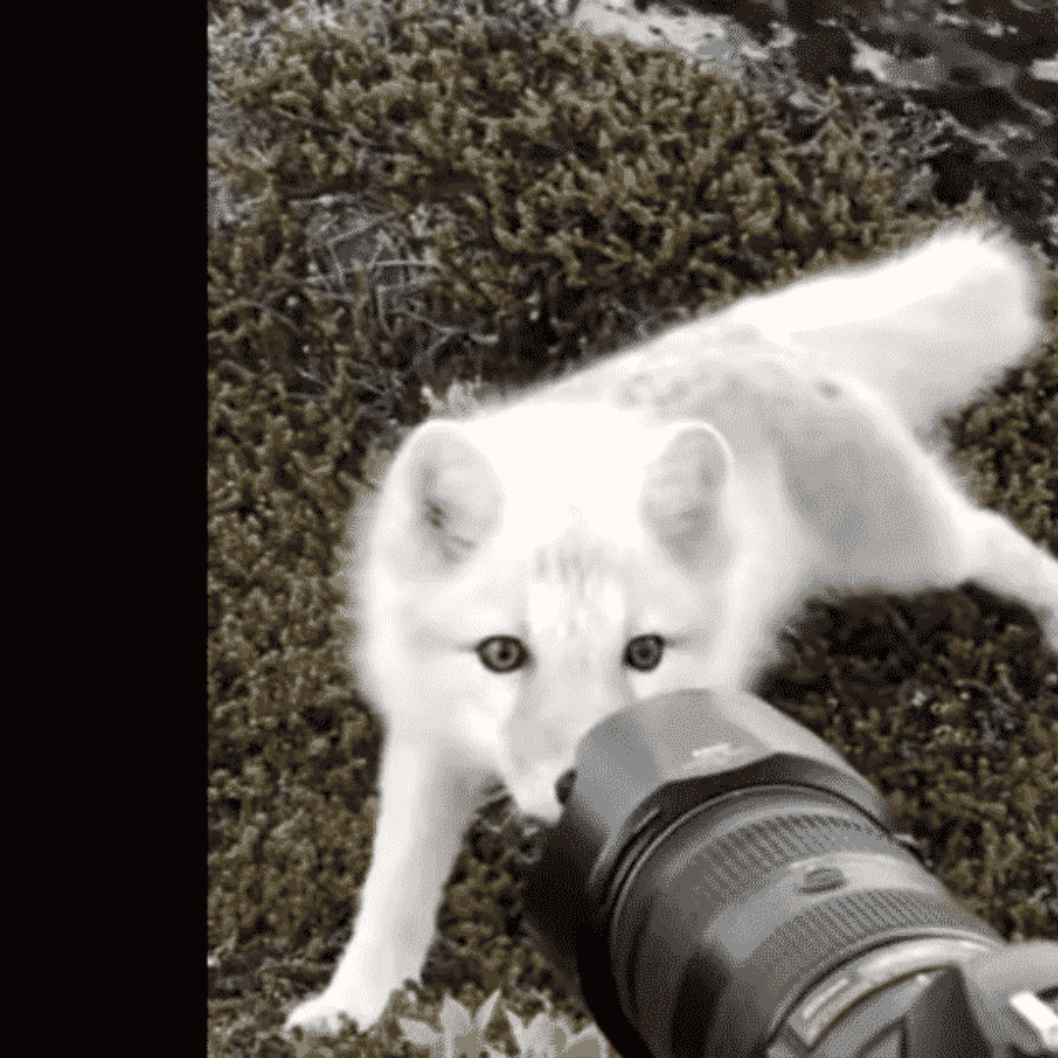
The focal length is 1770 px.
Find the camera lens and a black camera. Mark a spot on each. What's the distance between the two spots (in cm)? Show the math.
Camera lens: at (761, 915), depth: about 53.2 cm
Black camera: at (793, 910), depth: about 52.7 cm
Gap in the image plane: about 0.9 cm
Depth gap = 53.2 - 52.7 = 0.5 cm
Straight-line distance = sqrt(gap in the image plane^2 + depth gap^2) = sqrt(0.9^2 + 0.5^2) = 1.0 cm
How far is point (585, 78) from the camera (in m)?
0.733
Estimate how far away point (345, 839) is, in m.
0.729
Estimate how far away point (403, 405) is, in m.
0.725
